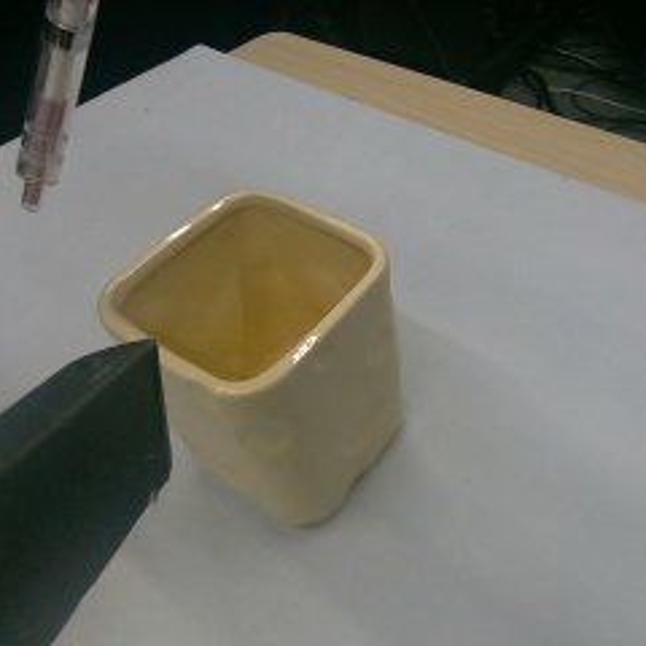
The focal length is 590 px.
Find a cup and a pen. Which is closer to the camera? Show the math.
Cup: at (254, 294), depth ≈ 26.1 cm
Pen: at (68, 28), depth ≈ 16.4 cm
Compare the depths: 16.4 < 26.1
Closer to the camera: pen
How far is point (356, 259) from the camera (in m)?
0.217
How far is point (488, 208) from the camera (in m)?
0.386
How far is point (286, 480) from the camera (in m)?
0.212
